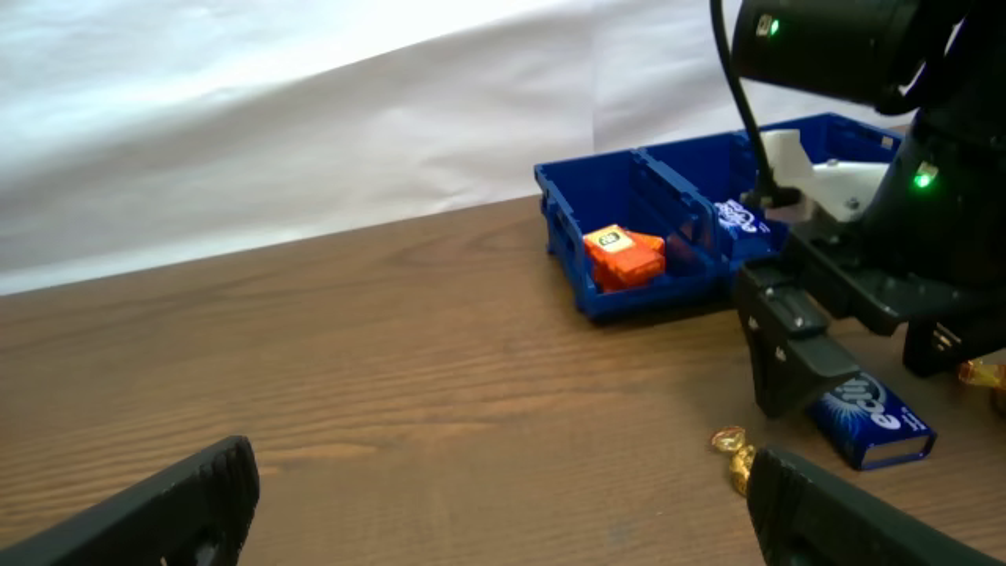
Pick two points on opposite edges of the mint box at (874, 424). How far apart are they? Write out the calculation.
True size ≈ 4.4 cm
Opposite edges: (842, 459), (898, 399)
Apparent size = √((898 - 842)² + (459 - 399)²) = 82 px
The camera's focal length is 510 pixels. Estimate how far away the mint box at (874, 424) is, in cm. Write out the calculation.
Distance = focal length · true size / apparent size = 510 · 4.4 / 82 = 27.4 cm
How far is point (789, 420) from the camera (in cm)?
29.7
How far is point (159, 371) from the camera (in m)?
0.427
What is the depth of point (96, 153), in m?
0.543
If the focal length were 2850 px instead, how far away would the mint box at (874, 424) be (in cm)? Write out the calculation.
Distance = focal length · true size / apparent size = 2850 · 4.4 / 82 = 152.9 cm
